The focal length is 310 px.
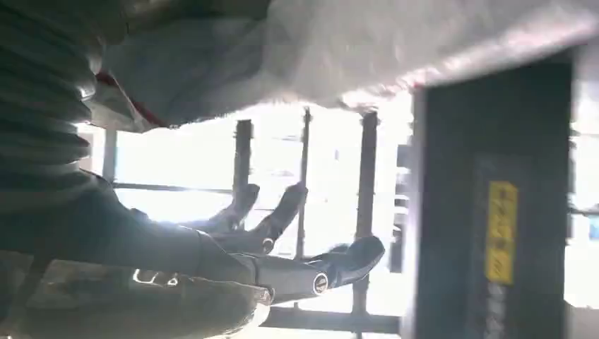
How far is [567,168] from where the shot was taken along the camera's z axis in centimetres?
32.1

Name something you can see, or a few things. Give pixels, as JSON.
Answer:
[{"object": "parcel", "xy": [354, 50]}]

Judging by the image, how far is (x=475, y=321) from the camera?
0.309 metres

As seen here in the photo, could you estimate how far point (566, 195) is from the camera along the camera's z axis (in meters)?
0.318
